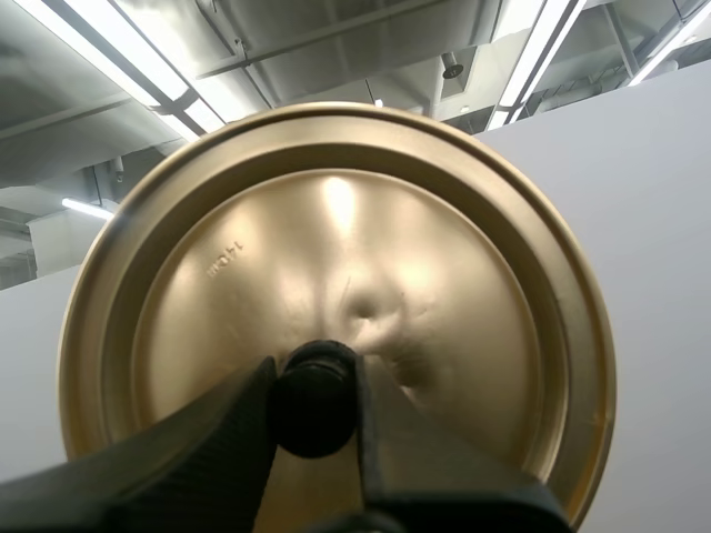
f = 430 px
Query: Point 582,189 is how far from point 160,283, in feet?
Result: Around 1.1 feet.
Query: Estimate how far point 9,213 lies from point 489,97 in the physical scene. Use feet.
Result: About 13.0 feet, straight-line.
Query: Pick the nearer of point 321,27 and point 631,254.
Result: It looks like point 631,254 is nearer.
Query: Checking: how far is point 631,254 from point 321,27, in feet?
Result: Just about 6.3 feet.
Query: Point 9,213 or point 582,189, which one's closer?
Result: Point 582,189 is closest.
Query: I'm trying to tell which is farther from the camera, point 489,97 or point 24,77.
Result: The more distant is point 489,97.
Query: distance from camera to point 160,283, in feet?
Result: About 0.5 feet.
